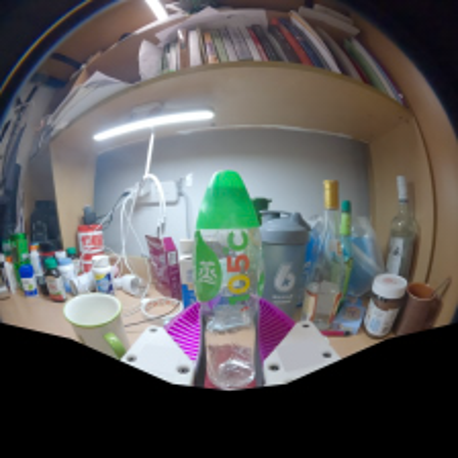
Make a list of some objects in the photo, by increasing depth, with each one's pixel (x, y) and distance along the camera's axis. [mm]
- glass bottle: [326, 281], 265 mm
- gray shaker bottle: [285, 236], 269 mm
- white light bar: [199, 115], 295 mm

